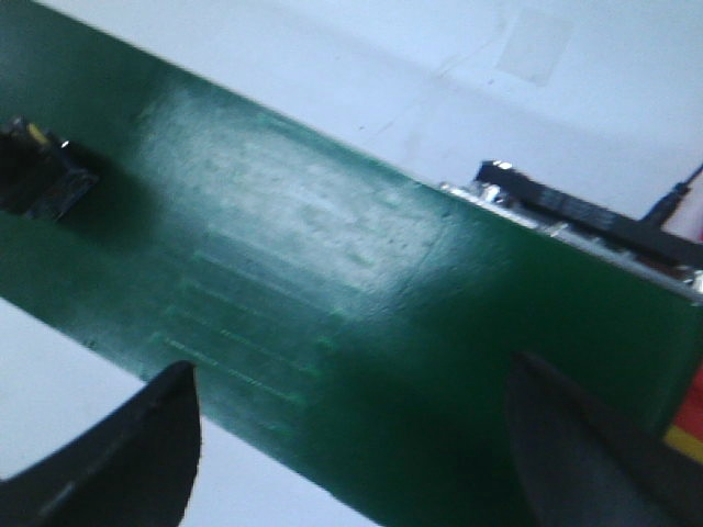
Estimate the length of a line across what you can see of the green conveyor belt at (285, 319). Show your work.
Actual size ≈ 13.9 cm
Edge pixels: (234, 432), (360, 155)
Size in pixels = sqrt((360 - 234)^2 + (432 - 155)^2) = 304 px
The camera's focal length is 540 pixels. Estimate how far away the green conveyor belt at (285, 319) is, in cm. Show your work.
Depth = focal length * actual size / size in pixels = 540 * 13.9 / 304 = 24.7 cm
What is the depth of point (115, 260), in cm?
26.2
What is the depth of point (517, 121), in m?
0.306
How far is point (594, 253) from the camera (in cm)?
22.9
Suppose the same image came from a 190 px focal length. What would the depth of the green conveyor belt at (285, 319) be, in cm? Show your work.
Depth = focal length * actual size / size in pixels = 190 * 13.9 / 304 = 8.7 cm
